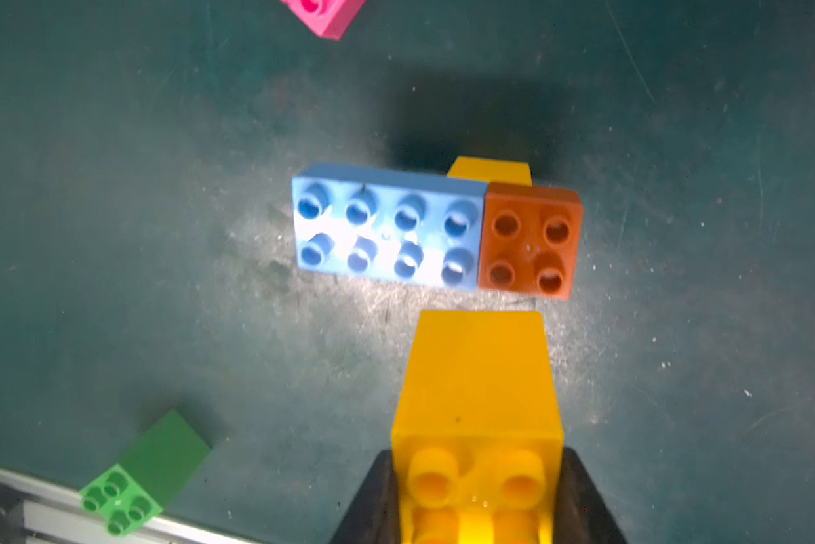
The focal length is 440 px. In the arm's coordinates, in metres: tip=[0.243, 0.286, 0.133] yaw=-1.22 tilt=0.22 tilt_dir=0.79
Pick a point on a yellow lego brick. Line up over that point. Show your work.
Yellow lego brick: pixel (477, 418)
Spot straight below the gripper: (467, 478)
Gap right in the picture ≈ 0.003 m
Gap up in the picture ≈ 0.019 m
Picture right, in the arm's axes = (cos(yaw), sin(yaw)) = (cos(-1.22), sin(-1.22)) = (0.344, -0.939)
Picture up, in the arm's axes = (-sin(yaw), cos(yaw)) = (0.939, 0.344)
Move = gap right * picture right + gap up * picture up = 0.003 * (0.344, -0.939) + 0.019 * (0.939, 0.344) = (0.019, 0.004) m
Target = tip + move = (0.243, 0.286) + (0.019, 0.004) = (0.262, 0.290) m
Distance to move = sqrt(0.019^2 + 0.004^2) = 0.019 m
Lined up before the move (within 0.02 m)? 0.019 < 0.02, so yes
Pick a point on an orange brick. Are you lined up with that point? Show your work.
Orange brick: pixel (531, 246)
Spot straight below the gripper: (467, 478)
Gap right in the picture ≈ 0.015 m
Gap up in the picture ≈ 0.030 m
Picture right, in the arm's axes = (cos(yaw), sin(yaw)) = (cos(-1.22), sin(-1.22)) = (0.344, -0.939)
Picture up, in the arm's axes = (-sin(yaw), cos(yaw)) = (0.939, 0.344)
Move = gap right * picture right + gap up * picture up = 0.015 * (0.344, -0.939) + 0.030 * (0.939, 0.344) = (0.033, -0.004) m
Target = tip + move = (0.243, 0.286) + (0.033, -0.004) = (0.276, 0.282) m
Distance to move = sqrt(0.033^2 + (-0.004)^2) = 0.033 m
Lined up (within 0.02 m)? 0.033 >= 0.02, so no
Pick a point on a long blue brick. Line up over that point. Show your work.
Long blue brick: pixel (386, 224)
Spot straight below the gripper: (467, 478)
Gap right in the picture ≈ -0.032 m
Gap up in the picture ≈ 0.036 m
Picture right, in the arm's axes = (cos(yaw), sin(yaw)) = (cos(-1.22), sin(-1.22)) = (0.344, -0.939)
Picture up, in the arm's axes = (-sin(yaw), cos(yaw)) = (0.939, 0.344)
Move = gap right * picture right + gap up * picture up = -0.032 * (0.344, -0.939) + 0.036 * (0.939, 0.344) = (0.023, 0.042) m
Target = tip + move = (0.243, 0.286) + (0.023, 0.042) = (0.266, 0.328) m
Distance to move = sqrt(0.023^2 + 0.042^2) = 0.048 m
Lined up before the move (within 0.02 m)? 0.048 >= 0.02, so no
